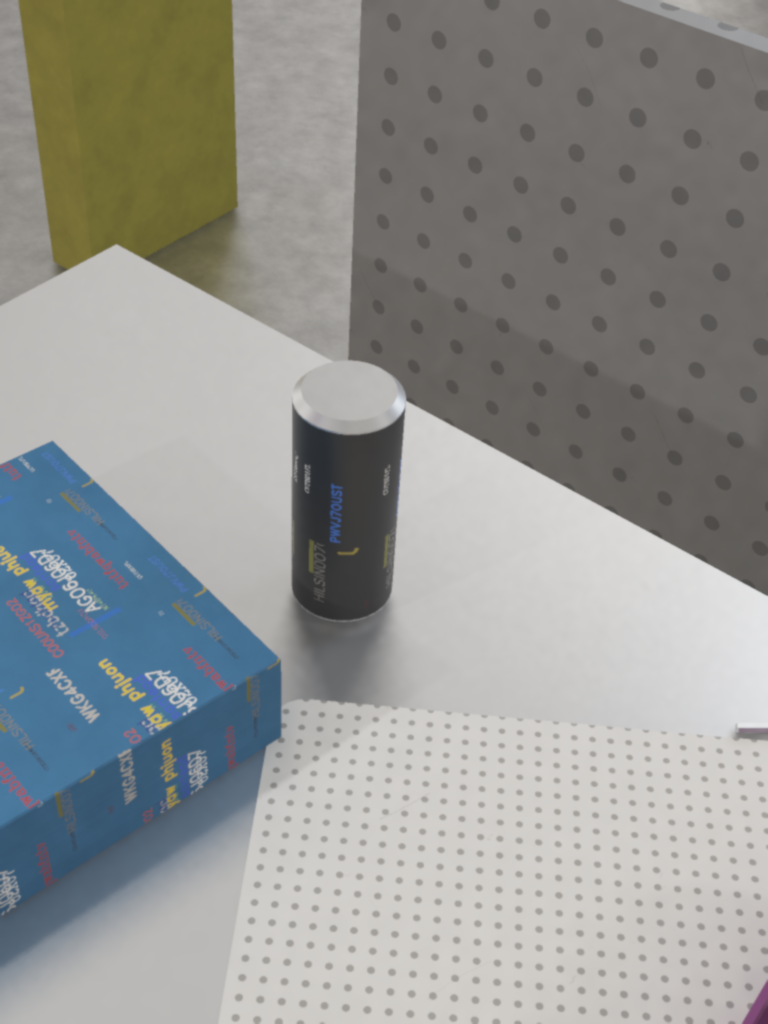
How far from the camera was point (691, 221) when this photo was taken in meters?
0.98

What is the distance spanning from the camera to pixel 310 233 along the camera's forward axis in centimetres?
271.3

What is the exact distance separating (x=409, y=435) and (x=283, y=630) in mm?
173

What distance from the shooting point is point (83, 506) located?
689mm

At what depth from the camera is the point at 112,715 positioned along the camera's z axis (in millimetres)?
595

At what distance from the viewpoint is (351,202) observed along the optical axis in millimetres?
2805

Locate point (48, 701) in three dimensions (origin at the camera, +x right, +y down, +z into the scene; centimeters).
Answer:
(-14.5, 8.2, 59.9)

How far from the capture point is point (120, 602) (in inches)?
25.31

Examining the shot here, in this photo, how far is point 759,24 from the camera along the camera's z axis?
3.54 metres

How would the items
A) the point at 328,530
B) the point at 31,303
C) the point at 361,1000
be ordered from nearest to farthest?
1. the point at 361,1000
2. the point at 328,530
3. the point at 31,303

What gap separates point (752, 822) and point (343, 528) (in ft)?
0.77

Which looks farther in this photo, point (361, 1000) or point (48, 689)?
point (48, 689)

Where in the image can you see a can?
[345,488]

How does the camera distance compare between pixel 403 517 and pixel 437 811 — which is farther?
pixel 403 517

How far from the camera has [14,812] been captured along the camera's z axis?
0.56 meters

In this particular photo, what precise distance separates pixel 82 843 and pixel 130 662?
8.0cm

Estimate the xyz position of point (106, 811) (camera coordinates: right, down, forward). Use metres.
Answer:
(-0.119, 0.128, 0.596)

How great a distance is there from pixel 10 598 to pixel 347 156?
2.43m
